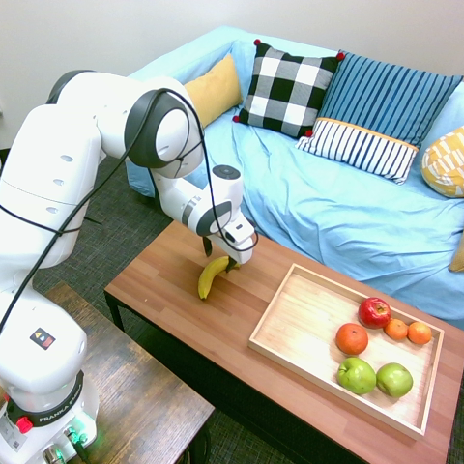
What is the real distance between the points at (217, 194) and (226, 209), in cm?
3.9
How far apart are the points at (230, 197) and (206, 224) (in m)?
0.093
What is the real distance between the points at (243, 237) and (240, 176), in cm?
16.2
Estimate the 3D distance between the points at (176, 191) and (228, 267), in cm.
32.0
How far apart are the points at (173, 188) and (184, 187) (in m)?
0.033
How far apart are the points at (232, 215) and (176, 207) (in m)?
0.135
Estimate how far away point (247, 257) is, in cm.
103.7
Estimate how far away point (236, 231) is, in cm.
98.8
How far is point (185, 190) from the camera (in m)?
0.917
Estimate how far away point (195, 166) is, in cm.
68.9
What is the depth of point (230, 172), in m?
0.913
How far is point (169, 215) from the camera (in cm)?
93.8
